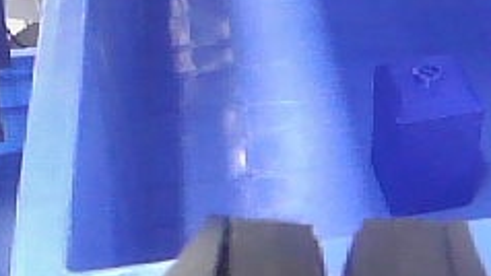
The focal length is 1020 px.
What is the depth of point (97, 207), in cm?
37.5
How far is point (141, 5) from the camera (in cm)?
60.9
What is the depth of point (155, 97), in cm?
60.4
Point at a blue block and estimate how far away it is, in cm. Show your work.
Location: (428, 165)
Opposite edges: (374, 134), (479, 134)
Apparent size = 479 − 374 = 105 px
Actual size ≈ 5.4 cm
Distance from the camera = focal length × actual size / apparent size = 1020 × 5.4 / 105 = 52.5 cm
